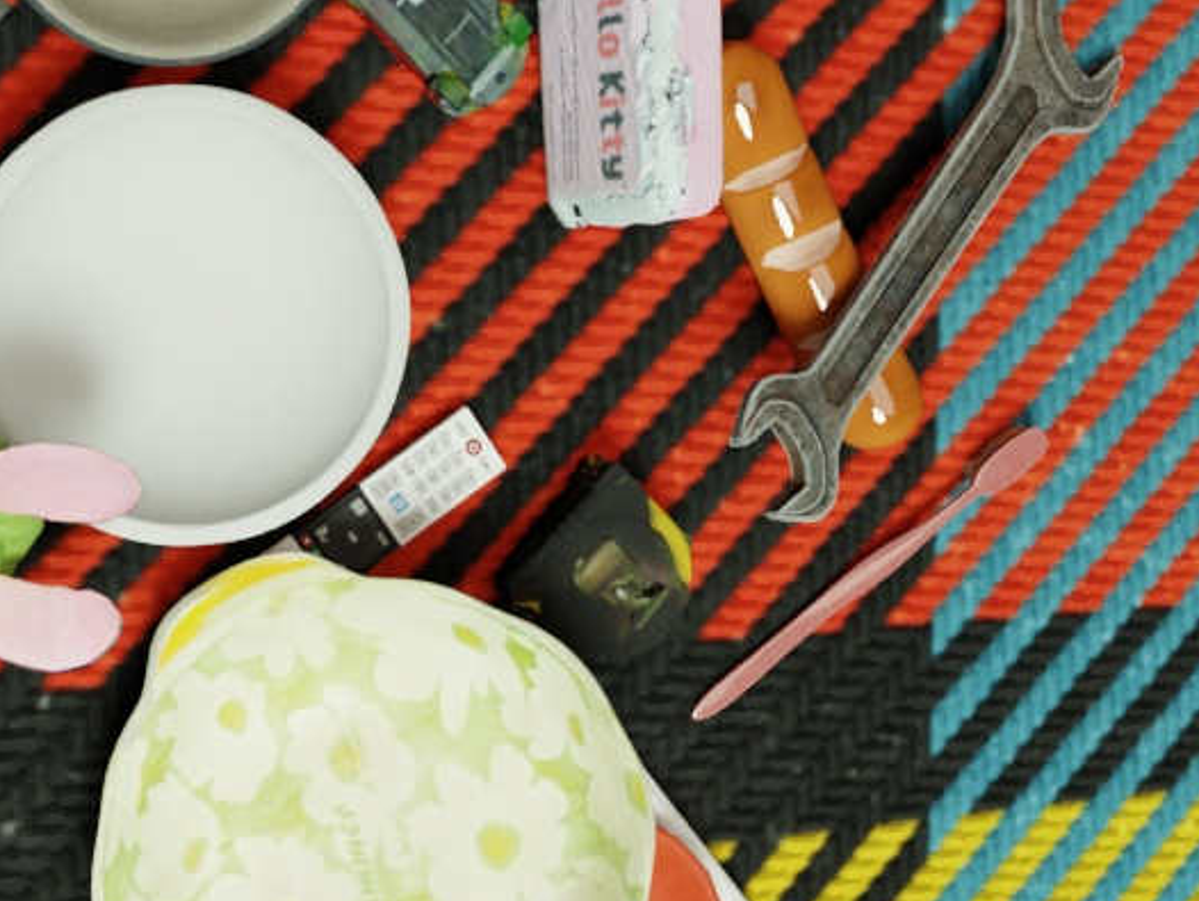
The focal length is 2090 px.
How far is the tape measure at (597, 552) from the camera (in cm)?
77.6
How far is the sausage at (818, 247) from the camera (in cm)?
78.6
